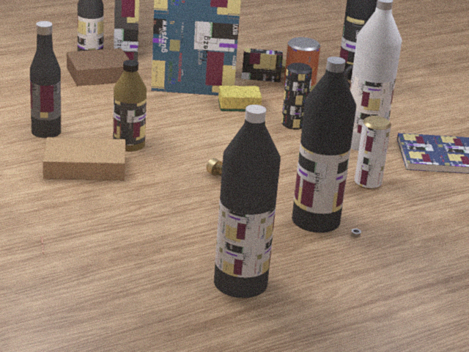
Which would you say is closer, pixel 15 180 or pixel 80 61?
pixel 15 180

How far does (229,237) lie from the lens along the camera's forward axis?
1601 millimetres

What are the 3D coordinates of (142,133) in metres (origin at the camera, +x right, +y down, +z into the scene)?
(-0.182, -0.083, 2.050)

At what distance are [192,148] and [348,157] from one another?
407mm

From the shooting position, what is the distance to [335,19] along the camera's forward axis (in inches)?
110.13

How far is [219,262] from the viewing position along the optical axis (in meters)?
1.640

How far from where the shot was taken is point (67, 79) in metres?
2.332

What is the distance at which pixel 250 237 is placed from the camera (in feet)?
5.224

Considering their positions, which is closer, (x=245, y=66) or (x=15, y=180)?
(x=15, y=180)

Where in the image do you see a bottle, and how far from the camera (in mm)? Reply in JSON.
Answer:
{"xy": [247, 208], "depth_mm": 1567}

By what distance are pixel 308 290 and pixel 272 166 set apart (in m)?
0.248

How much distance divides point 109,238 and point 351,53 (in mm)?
894

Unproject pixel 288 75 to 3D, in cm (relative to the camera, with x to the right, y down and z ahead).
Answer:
(11.1, -20.8, 214.0)

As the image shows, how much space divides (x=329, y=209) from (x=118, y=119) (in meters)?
0.476

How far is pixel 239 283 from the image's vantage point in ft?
5.359

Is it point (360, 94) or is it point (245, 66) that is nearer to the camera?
point (360, 94)

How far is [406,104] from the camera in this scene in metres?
2.344

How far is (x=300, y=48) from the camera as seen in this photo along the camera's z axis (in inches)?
90.73
